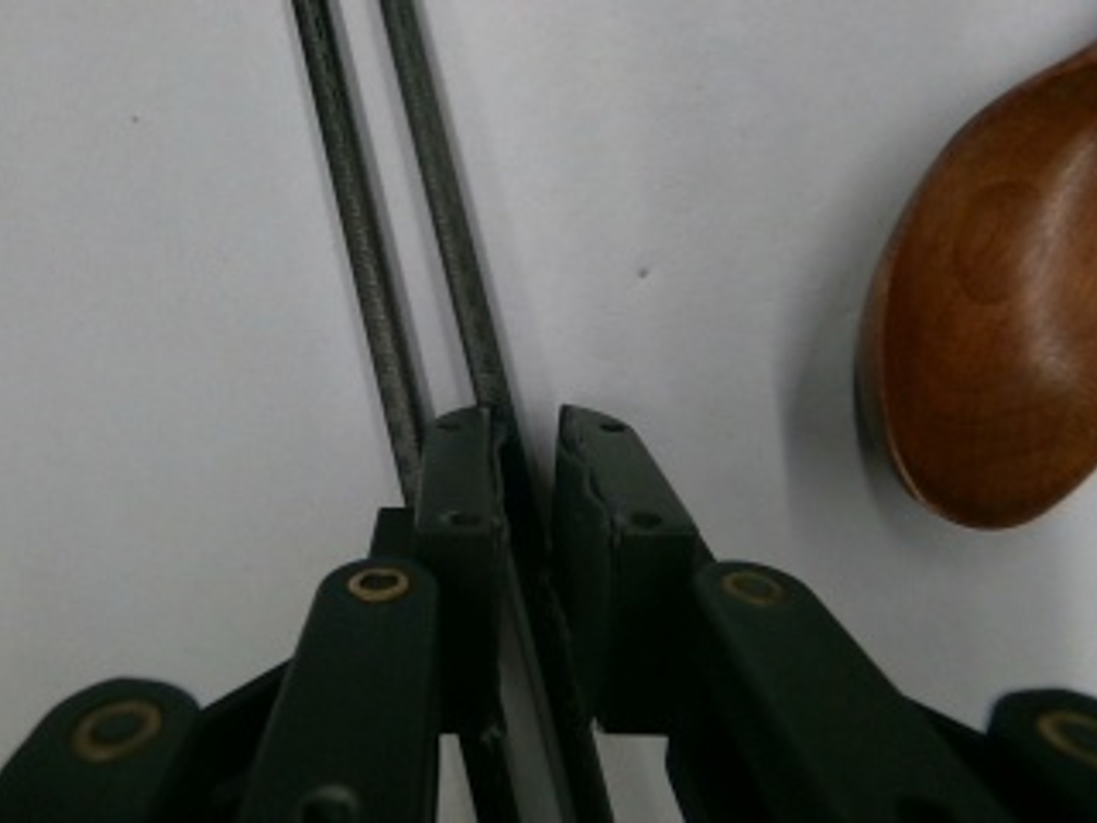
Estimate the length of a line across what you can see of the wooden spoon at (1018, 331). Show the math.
True size ≈ 5.7 cm
Edge pixels: (1018, 87), (1018, 522)
Size in pixels = 522 − 87 = 435 px
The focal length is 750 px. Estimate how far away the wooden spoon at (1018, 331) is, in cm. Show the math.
Depth = focal length × true size ÷ size in pixels = 750 × 5.7 ÷ 435 = 9.8 cm
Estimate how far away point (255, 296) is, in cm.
10.6
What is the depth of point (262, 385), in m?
0.108
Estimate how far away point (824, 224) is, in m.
0.106
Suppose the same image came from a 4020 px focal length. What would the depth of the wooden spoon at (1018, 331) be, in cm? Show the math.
Depth = focal length × true size ÷ size in pixels = 4020 × 5.7 ÷ 435 = 52.7 cm
